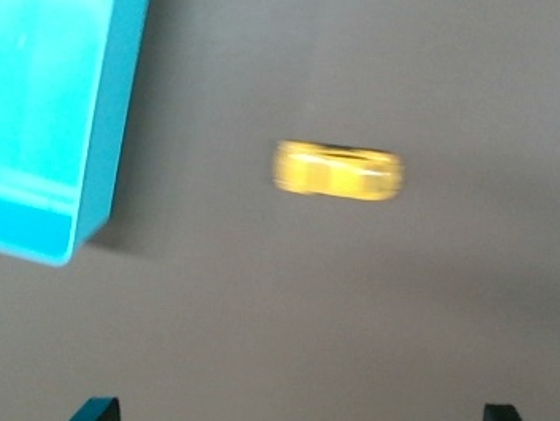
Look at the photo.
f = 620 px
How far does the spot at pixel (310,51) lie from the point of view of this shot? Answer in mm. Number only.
564
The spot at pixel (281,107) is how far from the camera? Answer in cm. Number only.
57.9
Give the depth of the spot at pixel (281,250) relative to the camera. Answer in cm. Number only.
61.0
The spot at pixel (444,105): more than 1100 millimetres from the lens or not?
No.
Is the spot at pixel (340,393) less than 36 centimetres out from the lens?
No.
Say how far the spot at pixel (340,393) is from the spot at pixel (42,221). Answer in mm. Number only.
338
